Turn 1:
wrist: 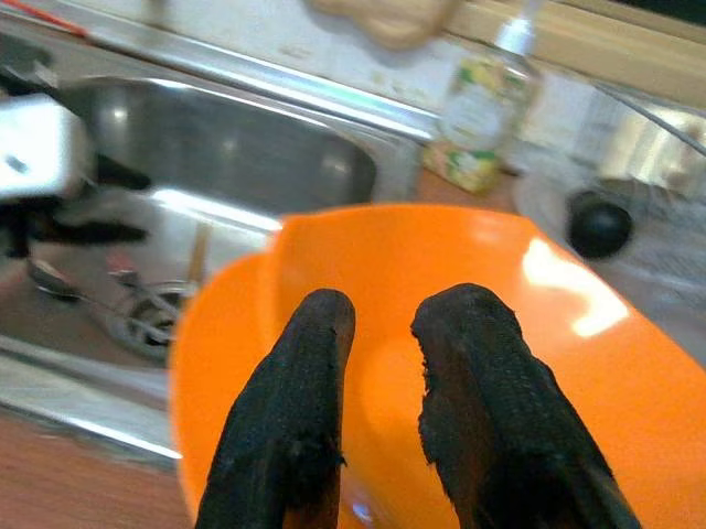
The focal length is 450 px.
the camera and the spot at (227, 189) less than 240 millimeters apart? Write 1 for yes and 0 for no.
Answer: 0
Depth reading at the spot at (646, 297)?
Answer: 334 millimeters
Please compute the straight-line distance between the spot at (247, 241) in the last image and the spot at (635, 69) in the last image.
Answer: 487 millimeters
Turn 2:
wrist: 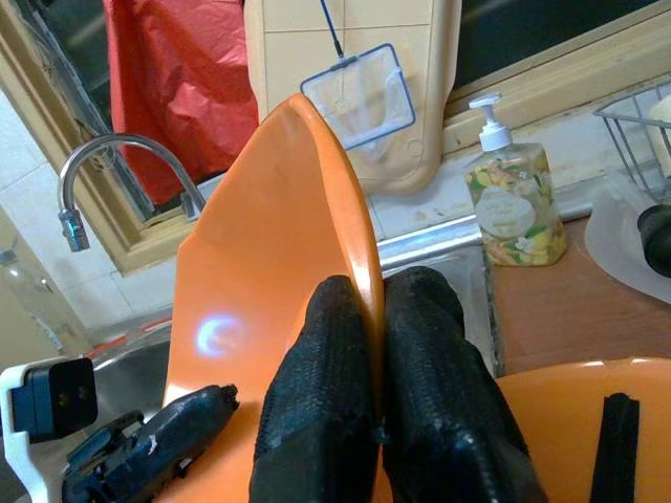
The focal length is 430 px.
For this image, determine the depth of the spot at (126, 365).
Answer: 731 millimeters
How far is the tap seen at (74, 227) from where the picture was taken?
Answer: 582 millimeters
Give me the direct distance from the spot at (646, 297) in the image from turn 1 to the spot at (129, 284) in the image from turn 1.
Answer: 472 millimeters
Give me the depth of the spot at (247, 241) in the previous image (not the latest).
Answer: 547 millimeters
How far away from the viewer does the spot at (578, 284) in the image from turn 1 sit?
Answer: 237 millimeters
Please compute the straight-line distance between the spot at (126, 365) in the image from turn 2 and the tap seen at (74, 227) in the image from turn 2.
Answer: 275 millimeters
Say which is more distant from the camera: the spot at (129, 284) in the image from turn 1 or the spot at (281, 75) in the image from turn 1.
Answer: the spot at (281, 75) in the image from turn 1
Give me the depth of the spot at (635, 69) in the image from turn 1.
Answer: 495 millimeters
